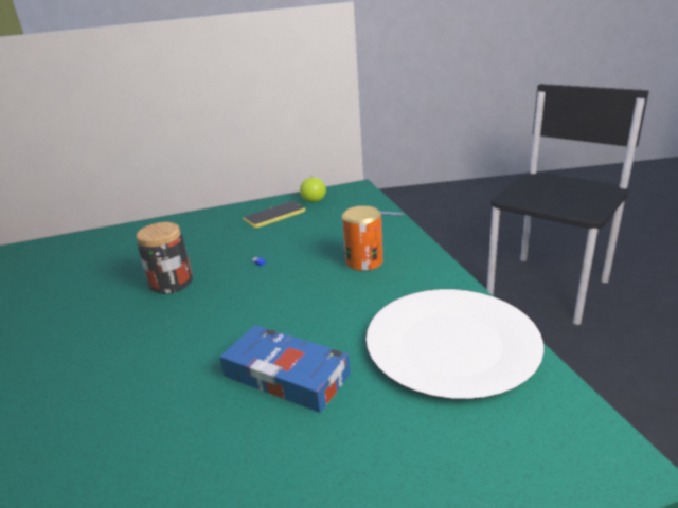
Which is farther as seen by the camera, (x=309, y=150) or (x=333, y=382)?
(x=309, y=150)

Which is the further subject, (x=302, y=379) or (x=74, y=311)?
(x=74, y=311)

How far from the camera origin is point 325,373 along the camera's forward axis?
709 millimetres

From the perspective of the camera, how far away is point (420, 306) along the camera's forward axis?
0.879 meters

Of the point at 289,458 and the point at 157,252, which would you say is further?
the point at 157,252

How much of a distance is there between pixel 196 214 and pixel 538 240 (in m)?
2.015

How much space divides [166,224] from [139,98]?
0.459 meters

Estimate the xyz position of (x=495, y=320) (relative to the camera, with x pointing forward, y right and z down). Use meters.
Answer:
(0.834, 0.251, 0.106)

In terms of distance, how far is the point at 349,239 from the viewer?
992 mm

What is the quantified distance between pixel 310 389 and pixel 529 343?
0.334m

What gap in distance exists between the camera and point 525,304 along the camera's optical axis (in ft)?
7.421

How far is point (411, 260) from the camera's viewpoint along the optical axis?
1.039 metres

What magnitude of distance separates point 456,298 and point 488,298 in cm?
5.4

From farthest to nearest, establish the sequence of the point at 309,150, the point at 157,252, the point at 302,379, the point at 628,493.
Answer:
the point at 309,150
the point at 157,252
the point at 302,379
the point at 628,493

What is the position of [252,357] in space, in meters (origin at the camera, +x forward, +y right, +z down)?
(0.750, -0.125, 0.149)

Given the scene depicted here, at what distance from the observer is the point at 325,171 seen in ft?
4.930

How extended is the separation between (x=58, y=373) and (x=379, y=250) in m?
0.588

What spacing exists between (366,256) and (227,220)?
0.444m

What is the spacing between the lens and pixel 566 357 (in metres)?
1.947

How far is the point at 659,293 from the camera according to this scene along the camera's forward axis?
2256mm

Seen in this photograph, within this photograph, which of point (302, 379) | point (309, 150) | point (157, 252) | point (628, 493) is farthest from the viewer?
point (309, 150)

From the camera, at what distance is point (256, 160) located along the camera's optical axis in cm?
142.9

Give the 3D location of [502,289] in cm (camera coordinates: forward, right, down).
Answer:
(237.7, 75.0, 16.3)
